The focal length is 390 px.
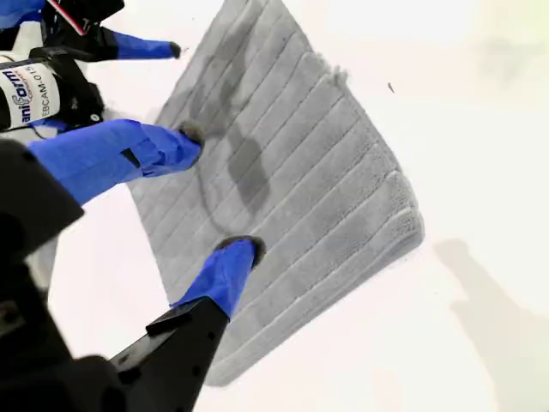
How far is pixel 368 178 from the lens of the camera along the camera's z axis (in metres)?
0.257

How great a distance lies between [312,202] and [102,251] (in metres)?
0.348

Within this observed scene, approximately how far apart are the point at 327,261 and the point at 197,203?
0.535 ft

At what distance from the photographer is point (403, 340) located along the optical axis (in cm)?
24.1

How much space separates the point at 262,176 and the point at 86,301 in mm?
371

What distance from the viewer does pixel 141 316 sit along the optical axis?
44.5 centimetres

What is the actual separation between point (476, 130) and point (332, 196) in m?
0.100

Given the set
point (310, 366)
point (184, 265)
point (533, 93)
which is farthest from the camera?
point (184, 265)

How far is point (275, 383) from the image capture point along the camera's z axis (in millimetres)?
304

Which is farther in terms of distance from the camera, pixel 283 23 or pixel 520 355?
pixel 283 23

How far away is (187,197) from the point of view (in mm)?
399

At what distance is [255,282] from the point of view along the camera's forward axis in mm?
326

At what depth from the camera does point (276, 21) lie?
0.315m

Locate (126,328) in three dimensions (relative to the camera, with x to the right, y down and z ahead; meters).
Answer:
(-0.181, 0.147, 0.467)

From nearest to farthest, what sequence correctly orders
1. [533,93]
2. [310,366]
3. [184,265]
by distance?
1. [533,93]
2. [310,366]
3. [184,265]

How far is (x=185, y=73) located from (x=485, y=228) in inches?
12.76

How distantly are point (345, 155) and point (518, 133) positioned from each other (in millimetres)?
104

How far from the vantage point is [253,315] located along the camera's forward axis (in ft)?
1.072

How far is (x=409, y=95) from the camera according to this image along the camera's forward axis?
0.787 ft

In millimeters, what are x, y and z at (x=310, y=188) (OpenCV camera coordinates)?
(24, -13, 290)

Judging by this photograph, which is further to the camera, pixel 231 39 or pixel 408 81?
pixel 231 39

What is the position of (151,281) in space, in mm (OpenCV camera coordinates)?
(-141, 85, 434)

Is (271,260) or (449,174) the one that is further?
(271,260)
